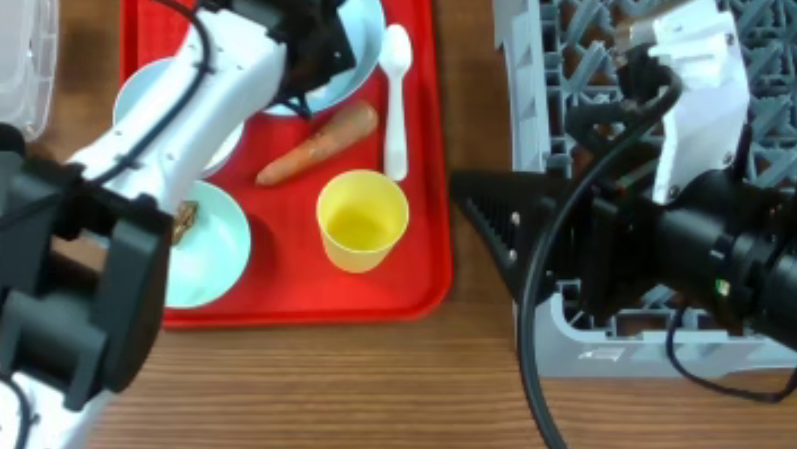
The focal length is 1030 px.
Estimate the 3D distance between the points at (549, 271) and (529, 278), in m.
0.011
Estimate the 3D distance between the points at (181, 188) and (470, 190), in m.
0.181
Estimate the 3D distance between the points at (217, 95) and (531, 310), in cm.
24.4
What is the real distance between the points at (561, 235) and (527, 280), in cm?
2.8
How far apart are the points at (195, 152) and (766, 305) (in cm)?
32.1
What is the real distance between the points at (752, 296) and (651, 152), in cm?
7.9
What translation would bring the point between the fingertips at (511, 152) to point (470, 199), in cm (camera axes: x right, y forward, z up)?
-2.7, -2.9, -2.7
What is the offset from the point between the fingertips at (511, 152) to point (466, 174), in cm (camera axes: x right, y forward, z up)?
-3.1, -3.8, -1.6
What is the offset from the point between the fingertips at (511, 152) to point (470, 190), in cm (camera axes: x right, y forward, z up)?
-2.9, -3.9, -2.4
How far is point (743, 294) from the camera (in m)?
0.431
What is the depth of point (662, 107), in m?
0.513
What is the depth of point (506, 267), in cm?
49.3
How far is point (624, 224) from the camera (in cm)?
44.9
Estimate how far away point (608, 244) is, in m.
0.449
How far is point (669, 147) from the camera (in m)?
0.521
